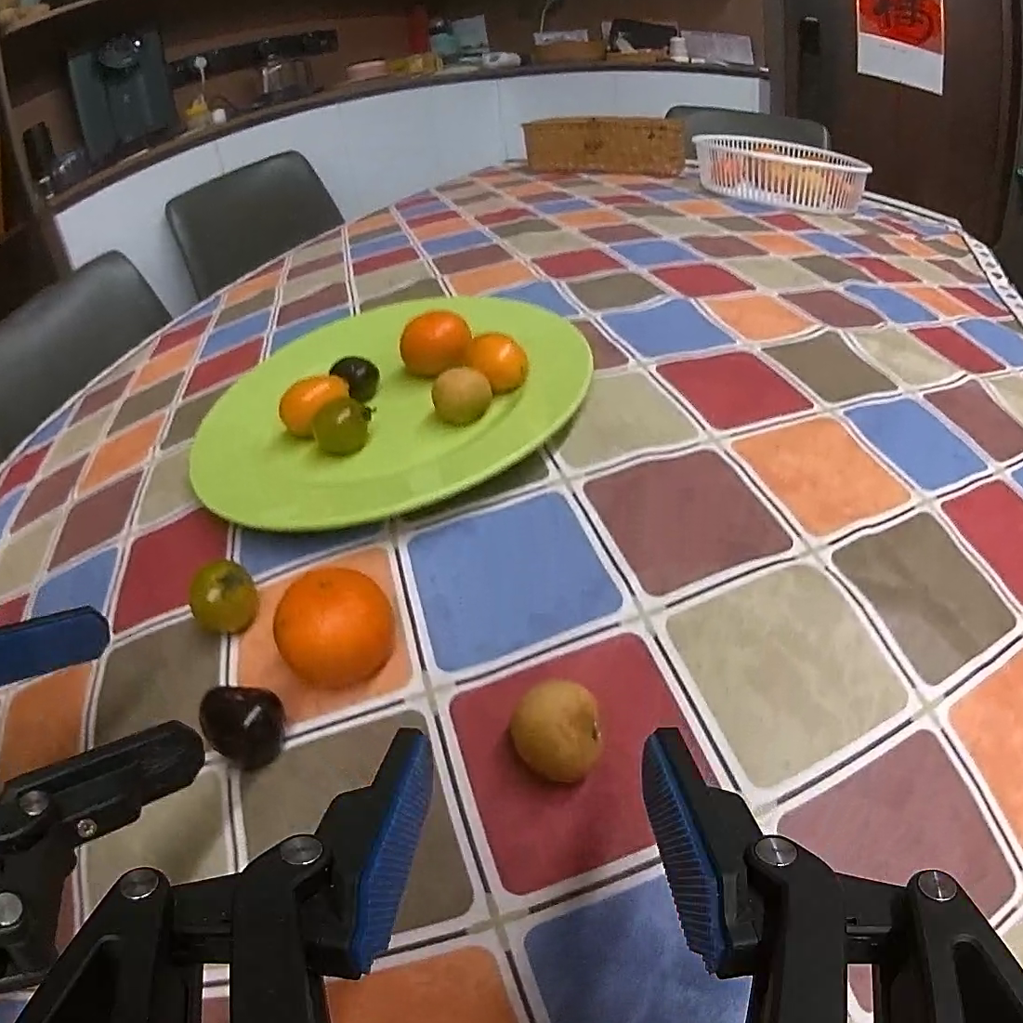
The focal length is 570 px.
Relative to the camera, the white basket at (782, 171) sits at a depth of 551 mm.
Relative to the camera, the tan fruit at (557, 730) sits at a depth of 147 mm.
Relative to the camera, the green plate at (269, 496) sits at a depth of 235 mm.
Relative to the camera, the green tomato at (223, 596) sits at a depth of 192 mm.
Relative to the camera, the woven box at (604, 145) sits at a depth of 706 mm.
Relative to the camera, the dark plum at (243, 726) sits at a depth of 157 mm.
